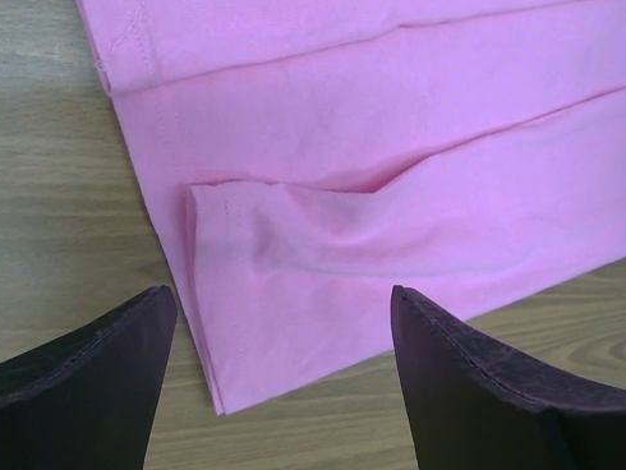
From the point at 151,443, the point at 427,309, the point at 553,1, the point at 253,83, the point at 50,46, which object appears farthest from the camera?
the point at 553,1

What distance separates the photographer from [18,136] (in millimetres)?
178

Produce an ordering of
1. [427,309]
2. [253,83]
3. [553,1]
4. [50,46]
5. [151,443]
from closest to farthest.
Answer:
[427,309] → [50,46] → [253,83] → [151,443] → [553,1]

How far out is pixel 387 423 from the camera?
27.3 cm

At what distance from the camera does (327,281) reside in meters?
0.238

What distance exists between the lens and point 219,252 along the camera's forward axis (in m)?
0.215

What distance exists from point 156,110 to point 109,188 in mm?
36

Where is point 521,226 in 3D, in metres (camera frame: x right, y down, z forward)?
(0.112, -0.004, 0.271)

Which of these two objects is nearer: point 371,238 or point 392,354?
point 371,238

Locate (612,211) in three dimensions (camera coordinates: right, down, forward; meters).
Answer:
(0.169, -0.013, 0.284)

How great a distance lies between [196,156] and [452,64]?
0.414 ft

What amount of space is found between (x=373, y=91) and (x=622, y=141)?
0.150 meters

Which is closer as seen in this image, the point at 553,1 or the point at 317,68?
the point at 317,68

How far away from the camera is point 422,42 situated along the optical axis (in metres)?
0.226

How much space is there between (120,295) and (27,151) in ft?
0.217

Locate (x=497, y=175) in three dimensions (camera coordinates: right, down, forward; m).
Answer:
(0.093, -0.030, 0.255)

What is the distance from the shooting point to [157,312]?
0.131 meters

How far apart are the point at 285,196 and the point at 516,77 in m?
0.131

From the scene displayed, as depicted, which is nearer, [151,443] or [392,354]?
[151,443]

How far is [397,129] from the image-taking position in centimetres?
23.3

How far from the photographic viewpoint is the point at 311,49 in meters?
0.209

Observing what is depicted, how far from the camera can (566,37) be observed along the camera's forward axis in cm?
25.0

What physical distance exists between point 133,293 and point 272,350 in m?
0.070
